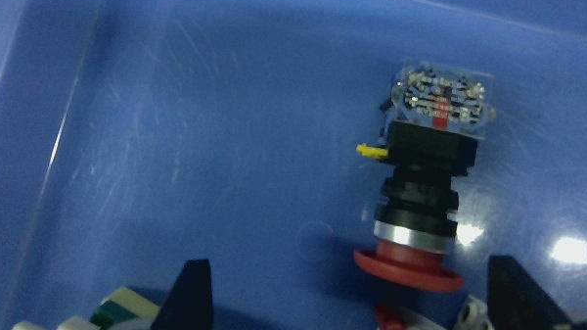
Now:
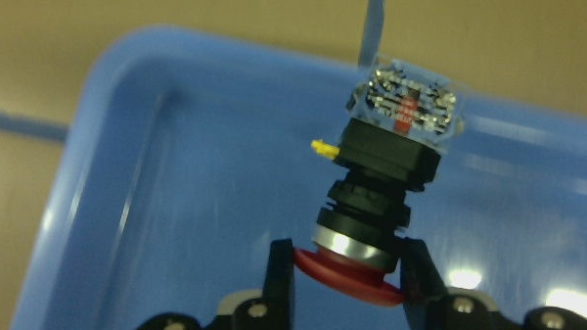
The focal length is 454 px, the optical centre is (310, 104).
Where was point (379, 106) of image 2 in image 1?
moved
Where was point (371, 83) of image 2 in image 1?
moved
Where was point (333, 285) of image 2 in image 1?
moved
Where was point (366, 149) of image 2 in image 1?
moved
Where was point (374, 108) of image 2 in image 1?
moved
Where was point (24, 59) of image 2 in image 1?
out of view
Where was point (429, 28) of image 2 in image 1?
out of view
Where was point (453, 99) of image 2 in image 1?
moved
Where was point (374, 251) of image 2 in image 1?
moved
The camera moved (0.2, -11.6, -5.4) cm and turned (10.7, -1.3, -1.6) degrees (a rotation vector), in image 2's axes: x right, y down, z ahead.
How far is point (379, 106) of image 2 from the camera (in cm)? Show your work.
In image 1: it moved, so can't triangulate
Depth by eye ≈ 15.1 cm
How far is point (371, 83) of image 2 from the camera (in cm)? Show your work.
In image 1: it moved, so can't triangulate
Depth by eye ≈ 15.2 cm
